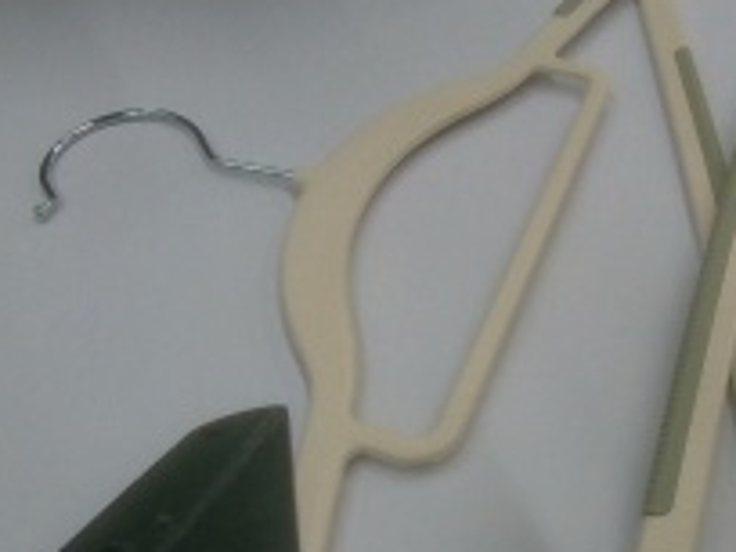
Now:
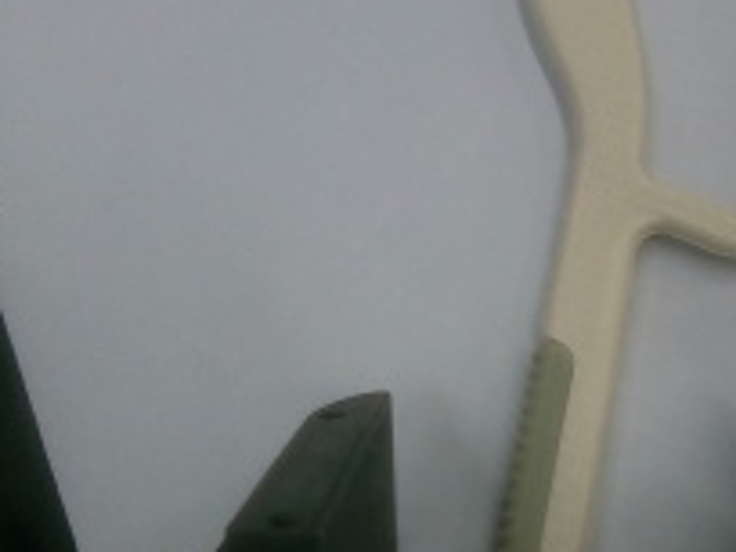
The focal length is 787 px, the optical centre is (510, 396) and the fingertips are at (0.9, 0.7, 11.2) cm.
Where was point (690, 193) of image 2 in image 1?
[382, 428]
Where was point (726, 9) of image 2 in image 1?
[413, 314]
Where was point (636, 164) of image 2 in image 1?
[347, 413]
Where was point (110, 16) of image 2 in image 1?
[13, 343]
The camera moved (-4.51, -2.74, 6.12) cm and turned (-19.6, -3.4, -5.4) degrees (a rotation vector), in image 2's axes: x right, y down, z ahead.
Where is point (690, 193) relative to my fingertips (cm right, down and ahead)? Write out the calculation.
In image 1: (382, 428)
Lens distortion: small
Corrected for the turn = (382, 428) rotated by (19.6, 3.4, 5.4) degrees = (435, 142)
Shift in x = 435 − 690 = -255 px
Pixels from centre = 435 − 510 = -75 px
Depth = (focal length × move right − pixels from centre × move ahead) / shift = (787 × (-4.51) − (-75) × 6.12) / (-255) = (-3549.37 − (-459)) / (-255) = -3090.37 / (-255) = 12.1 cm
Right of the camera = (x − centre x) × depth / focal length = (690 − 510) × 12.1 / 787 = 2.8 cm
Down from the camera = (y − centre y) × depth / focal length = (193 − 396) × 12.1 / 787 = -3.1 cm
From the fingertips = (right, down, depth) − fingertips = (2.8, -3.1, 12.1) − (0.9, 0.7, 11.2) = (1.9, -3.8, 0.9) cm
Would the fingertips close on that exact spot? no
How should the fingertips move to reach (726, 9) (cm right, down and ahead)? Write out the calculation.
In image 1: (413, 314)
Lens distortion: small
Corrected for the turn = (413, 314) rotated by (19.6, 3.4, 5.4) degrees = (475, 14)
Shift in x = 475 − 726 = -251 px
Pixels from centre = 475 − 510 = -35 px
Depth = (focal length × move right − pixels from centre × move ahead) / shift = (787 × (-4.51) − (-35) × 6.12) / (-251) = (-3549.37 − (-214.2)) / (-251) = -3335.17 / (-251) = 13.3 cm
Right of the camera = (x − centre x) × depth / focal length = (726 − 510) × 13.3 / 787 = 3.7 cm
Down from the camera = (y − centre y) × depth / focal length = (9 − 396) × 13.3 / 787 = -6.5 cm
From the fingertips = (right, down, depth) − fingertips = (3.7, -6.5, 13.3) − (0.9, 0.7, 11.2) = (2.8, -7.2, 2.1) cm
Would the fingertips close on that exact spot? no
